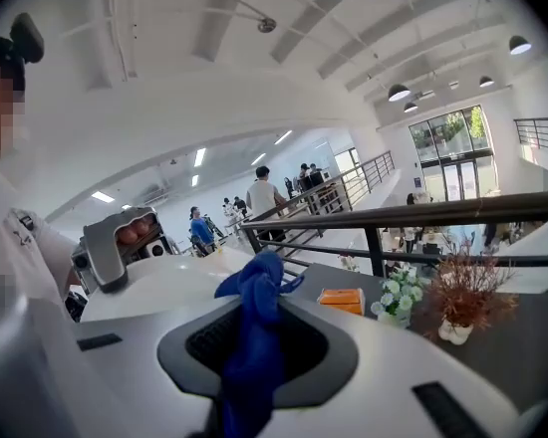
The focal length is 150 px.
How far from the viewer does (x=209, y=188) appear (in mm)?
5373

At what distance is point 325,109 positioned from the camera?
301.3 cm

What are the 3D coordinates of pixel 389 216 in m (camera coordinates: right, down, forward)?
(0.471, -0.012, 0.539)

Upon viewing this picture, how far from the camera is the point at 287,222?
44.15 inches

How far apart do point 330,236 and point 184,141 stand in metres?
2.784

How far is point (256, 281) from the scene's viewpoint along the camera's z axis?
0.090 metres

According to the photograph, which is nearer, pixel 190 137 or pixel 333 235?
pixel 190 137

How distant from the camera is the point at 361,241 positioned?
2.965 m

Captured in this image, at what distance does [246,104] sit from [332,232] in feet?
8.908

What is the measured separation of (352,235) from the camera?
9.272 ft

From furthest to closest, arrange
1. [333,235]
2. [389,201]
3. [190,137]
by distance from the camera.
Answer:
1. [389,201]
2. [333,235]
3. [190,137]

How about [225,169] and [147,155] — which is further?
[225,169]

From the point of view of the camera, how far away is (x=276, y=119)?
7.386ft

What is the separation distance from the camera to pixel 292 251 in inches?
91.23

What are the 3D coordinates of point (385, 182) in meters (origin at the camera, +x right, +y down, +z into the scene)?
(3.701, -1.215, 4.370)

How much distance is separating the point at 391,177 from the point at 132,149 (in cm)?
680.6

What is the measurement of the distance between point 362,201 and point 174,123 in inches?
162.37

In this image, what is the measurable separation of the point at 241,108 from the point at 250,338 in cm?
256.9

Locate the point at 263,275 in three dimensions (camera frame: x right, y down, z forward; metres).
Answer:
(-0.007, 0.037, 0.094)

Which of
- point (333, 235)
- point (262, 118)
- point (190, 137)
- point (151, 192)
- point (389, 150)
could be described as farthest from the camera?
point (389, 150)

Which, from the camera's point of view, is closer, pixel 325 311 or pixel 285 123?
pixel 325 311

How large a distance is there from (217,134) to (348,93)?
470.3 centimetres

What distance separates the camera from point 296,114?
8.220 feet
